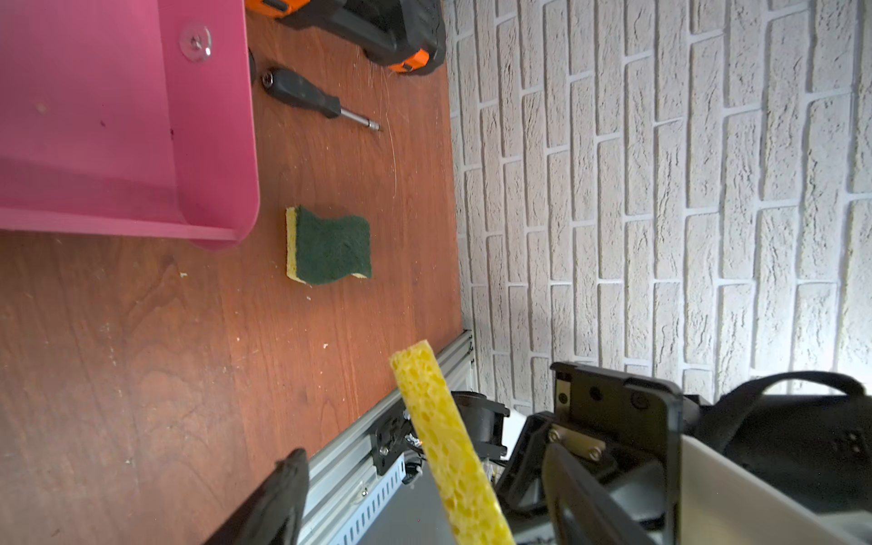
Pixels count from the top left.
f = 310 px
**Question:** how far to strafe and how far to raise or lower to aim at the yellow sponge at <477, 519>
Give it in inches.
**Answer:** I'd say 0.6 inches to the right and 0.7 inches down.

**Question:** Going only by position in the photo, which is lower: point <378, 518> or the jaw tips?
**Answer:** In the photo, point <378, 518> appears lower than the jaw tips.

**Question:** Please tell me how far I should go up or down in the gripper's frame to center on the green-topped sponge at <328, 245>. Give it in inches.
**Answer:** For the arm to point straight at the green-topped sponge at <328, 245>, its up/down shift in gripper coordinates is 1.0 inches down.

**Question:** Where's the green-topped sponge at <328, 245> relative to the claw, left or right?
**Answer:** Hmm, left.

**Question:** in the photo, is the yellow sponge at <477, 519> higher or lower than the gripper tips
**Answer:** In the photo, the yellow sponge at <477, 519> appears lower than the gripper tips.

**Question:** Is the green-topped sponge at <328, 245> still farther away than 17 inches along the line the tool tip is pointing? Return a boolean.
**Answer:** False

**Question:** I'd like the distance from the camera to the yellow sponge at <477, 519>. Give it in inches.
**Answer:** I'd say 3.8 inches.

